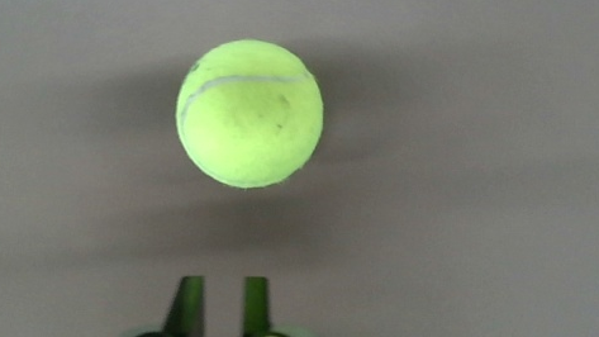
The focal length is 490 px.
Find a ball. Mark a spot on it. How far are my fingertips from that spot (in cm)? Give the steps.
Where the fingertips would meet: at (222, 305), depth: about 16.4 cm
Ball: at (251, 100), depth: about 18.8 cm
Ahead = object depth - fingertip depth = 18.8 - 16.4 = 2.4 cm
Right of the fingertips: about 1.0 cm
Down from the fingertips: about -6.9 cm
Distance = sqrt(ahead^2 + right^2 + down^2) = sqrt(2.4^2 + 1.0^2 + (-6.9)^2) = 7.4 cm
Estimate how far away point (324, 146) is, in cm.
24.3
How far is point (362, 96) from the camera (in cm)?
23.5
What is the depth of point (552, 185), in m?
0.245
